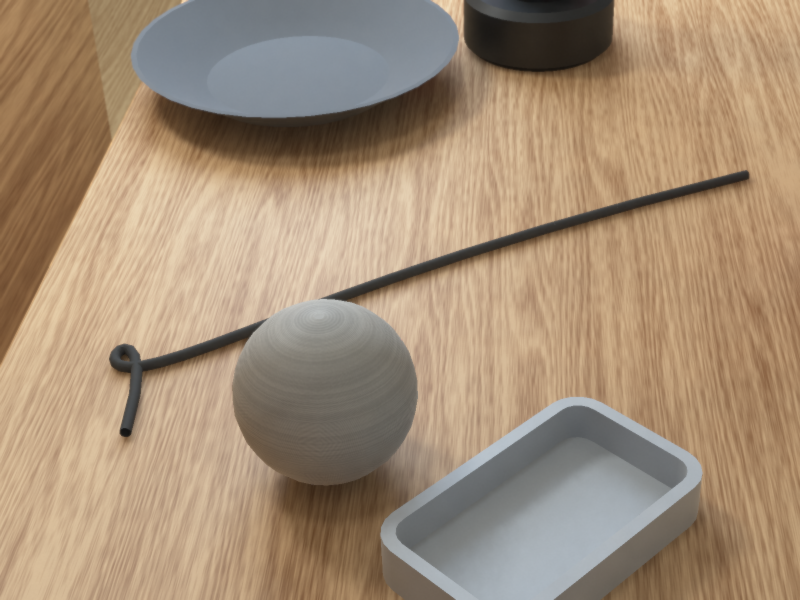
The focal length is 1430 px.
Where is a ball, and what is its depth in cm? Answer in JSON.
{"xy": [325, 392], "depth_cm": 48.1}
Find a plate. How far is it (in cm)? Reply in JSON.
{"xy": [293, 56], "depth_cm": 81.2}
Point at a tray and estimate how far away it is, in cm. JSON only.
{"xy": [545, 511], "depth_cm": 50.3}
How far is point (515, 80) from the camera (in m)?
0.79
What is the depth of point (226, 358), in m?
0.59
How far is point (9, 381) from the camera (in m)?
0.58
